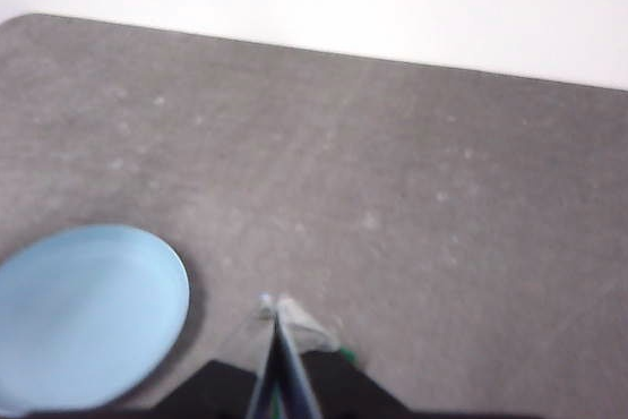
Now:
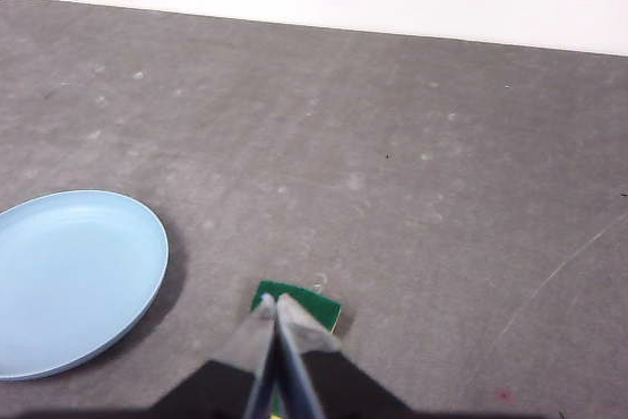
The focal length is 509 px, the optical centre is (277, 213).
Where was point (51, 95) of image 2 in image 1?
[75, 121]
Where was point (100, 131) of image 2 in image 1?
[122, 160]
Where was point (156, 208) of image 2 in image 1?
[176, 244]
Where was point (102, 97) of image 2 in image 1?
[124, 124]
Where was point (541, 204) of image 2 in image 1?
[555, 251]
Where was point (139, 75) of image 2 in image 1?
[161, 101]
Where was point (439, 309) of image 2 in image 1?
[452, 359]
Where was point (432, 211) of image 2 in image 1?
[447, 254]
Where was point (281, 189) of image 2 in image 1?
[298, 227]
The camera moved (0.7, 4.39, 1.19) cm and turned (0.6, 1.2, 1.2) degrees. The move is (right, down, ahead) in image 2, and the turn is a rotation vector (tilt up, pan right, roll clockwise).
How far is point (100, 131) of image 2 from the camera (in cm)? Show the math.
Same point in image 1: (122, 160)
Lens distortion: small
Corrected for the turn = (122, 160) rotated by (-0.6, -1.2, -1.2) degrees = (109, 168)
Shift in y = 168 - 131 = 37 px
Pixels from centre = 168 - 213 = -45 px
Depth = (focal length · move down - pixels from centre · move ahead) / shift = (509 · 4.39 - (-45) · 1.19) / 37 = (2234.51 - (-53.55)) / 37 = 2288.06 / 37 = 61.8 cm
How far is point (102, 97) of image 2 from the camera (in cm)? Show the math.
Same point in image 1: (124, 124)
Lens distortion: small
Corrected for the turn = (124, 124) rotated by (-0.6, -1.2, -1.2) degrees = (111, 132)
Shift in y = 132 - 97 = 35 px
Pixels from centre = 132 - 213 = -81 px
Depth = (focal length · move down - pixels from centre · move ahead) / shift = (509 · 4.39 - (-81) · 1.19) / 35 = (2234.51 - (-96.39)) / 35 = 2330.9 / 35 = 66.6 cm
